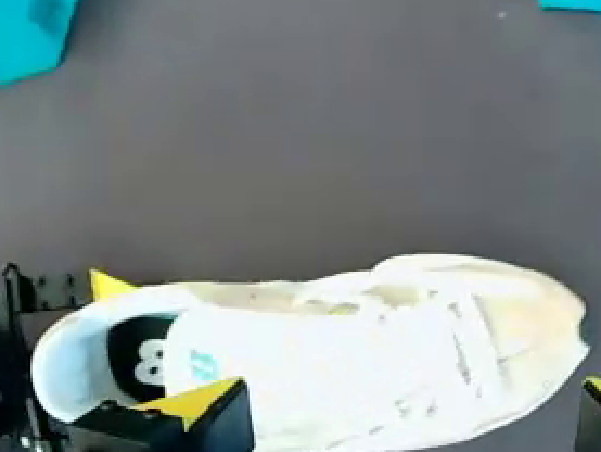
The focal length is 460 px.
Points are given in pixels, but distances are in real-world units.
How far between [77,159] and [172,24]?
0.130 m

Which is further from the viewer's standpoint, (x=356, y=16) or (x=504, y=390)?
(x=356, y=16)

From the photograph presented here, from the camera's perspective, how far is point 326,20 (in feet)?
1.022

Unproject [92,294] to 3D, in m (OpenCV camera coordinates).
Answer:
(-0.127, 0.040, 0.252)

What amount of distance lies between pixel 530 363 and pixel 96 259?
0.294 m

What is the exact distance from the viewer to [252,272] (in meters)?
0.293

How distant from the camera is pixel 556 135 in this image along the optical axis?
0.265 m

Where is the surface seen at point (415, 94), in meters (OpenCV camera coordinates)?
(0.074, -0.088, 0.289)

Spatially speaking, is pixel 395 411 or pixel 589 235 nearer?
pixel 395 411

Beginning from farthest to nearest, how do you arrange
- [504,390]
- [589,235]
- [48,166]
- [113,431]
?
[48,166] → [589,235] → [504,390] → [113,431]

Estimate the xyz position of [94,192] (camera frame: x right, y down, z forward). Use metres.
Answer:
(-0.162, -0.024, 0.328)

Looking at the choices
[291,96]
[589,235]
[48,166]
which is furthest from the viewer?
[48,166]

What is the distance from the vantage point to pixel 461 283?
0.205 metres

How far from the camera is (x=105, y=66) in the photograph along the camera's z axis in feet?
1.140

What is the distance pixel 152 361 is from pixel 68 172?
17.8cm

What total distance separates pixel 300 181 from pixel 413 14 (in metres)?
0.147

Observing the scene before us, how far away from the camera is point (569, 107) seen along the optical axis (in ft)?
0.872

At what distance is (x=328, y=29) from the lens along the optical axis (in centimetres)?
31.0

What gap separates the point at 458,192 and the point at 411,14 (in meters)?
0.138

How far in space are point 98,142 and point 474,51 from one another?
0.953 feet

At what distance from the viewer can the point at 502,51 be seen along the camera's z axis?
282 millimetres

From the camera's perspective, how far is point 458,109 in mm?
281
